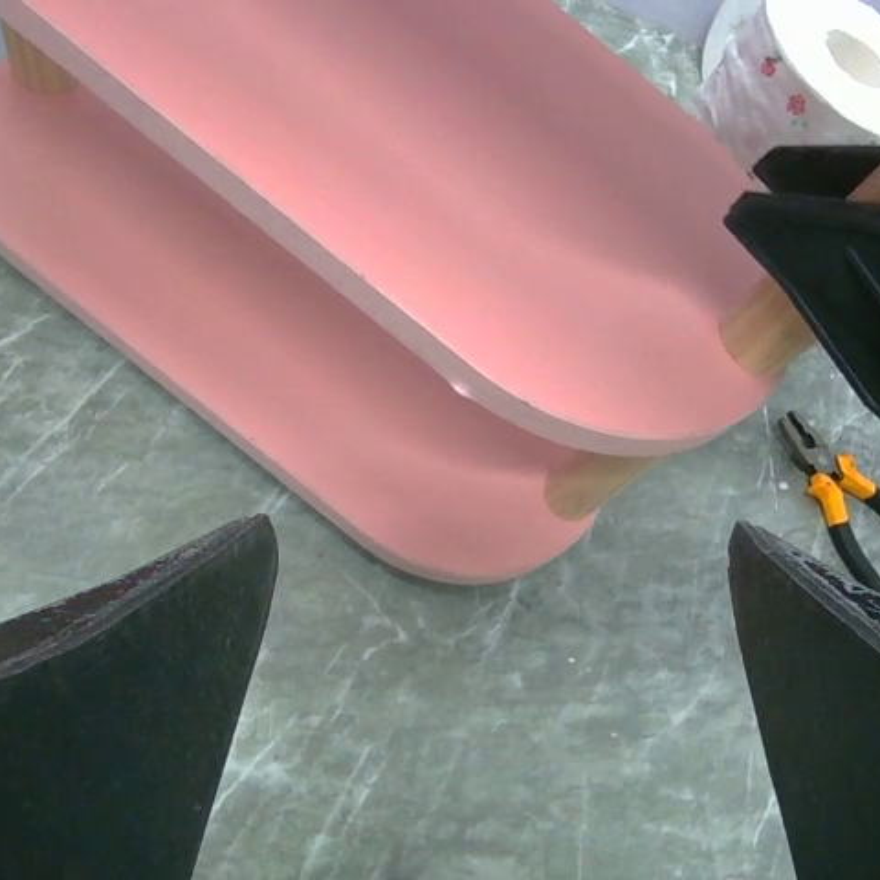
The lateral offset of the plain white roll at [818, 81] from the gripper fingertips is 13.5 cm to the right.
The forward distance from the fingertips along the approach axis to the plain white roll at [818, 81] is 27.9 cm.
